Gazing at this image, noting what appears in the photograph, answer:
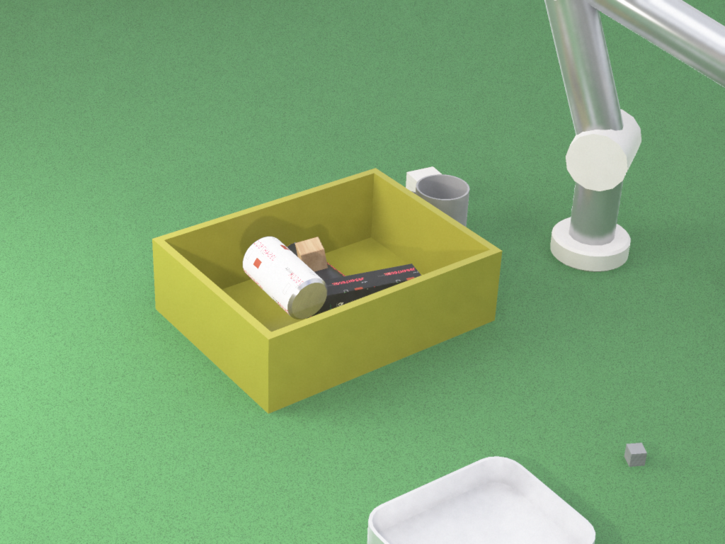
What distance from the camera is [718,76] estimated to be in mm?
1966

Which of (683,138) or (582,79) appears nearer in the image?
(582,79)

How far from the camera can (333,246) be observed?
2.182 metres

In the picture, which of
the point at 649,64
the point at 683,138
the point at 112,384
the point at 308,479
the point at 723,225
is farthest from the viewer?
the point at 649,64

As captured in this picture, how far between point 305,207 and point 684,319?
59.4 cm

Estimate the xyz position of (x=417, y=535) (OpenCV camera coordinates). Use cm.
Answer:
(6.5, 31.2, 164.1)

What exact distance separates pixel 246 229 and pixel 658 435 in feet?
2.196

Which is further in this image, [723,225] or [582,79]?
[723,225]

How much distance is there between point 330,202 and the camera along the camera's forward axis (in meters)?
2.134

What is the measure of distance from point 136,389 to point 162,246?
21.4 centimetres

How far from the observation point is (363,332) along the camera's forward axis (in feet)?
6.149

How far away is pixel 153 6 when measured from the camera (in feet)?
9.977

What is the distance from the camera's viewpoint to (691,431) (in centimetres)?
183.4

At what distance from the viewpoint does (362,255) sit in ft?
7.142

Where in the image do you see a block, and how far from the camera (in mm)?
(635, 455), 1759 mm

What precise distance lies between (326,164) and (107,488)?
35.70 inches

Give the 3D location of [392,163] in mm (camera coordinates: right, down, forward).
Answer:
(53, -191, 2450)

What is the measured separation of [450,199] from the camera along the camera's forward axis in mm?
2150
